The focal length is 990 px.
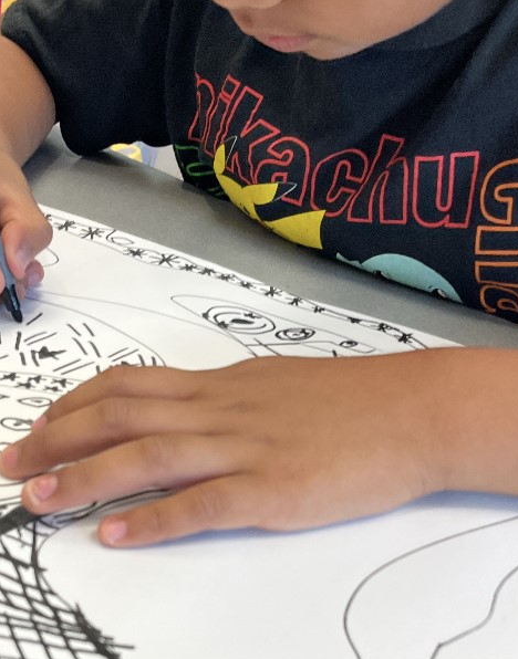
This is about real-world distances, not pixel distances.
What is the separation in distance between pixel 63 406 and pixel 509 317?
288 mm

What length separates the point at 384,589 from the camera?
0.33 m

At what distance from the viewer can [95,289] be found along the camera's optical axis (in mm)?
535

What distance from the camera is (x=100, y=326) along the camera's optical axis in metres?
0.50

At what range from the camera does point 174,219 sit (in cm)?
64

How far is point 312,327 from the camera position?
515mm

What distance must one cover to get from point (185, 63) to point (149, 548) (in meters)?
0.48

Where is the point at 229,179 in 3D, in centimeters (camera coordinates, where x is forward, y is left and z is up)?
(68, 2, 10)

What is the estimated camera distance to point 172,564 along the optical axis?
0.34 metres

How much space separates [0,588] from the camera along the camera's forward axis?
0.32m

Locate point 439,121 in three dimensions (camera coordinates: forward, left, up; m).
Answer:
(0.58, -0.10, 0.12)

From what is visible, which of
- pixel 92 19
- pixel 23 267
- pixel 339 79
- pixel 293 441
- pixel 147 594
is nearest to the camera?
pixel 147 594

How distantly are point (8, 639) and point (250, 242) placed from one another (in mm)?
364

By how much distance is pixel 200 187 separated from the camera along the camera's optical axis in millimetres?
720

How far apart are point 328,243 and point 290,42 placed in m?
0.14

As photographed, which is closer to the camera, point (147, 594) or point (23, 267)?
point (147, 594)

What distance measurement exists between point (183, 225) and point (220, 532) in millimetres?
314

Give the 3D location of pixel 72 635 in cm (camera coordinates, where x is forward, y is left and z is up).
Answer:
(30, 6, -10)

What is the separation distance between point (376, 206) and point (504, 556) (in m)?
0.29

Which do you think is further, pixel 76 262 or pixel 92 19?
pixel 92 19

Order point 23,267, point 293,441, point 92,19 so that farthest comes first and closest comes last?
point 92,19 → point 23,267 → point 293,441

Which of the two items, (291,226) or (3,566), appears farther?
(291,226)

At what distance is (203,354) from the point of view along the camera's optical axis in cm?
48
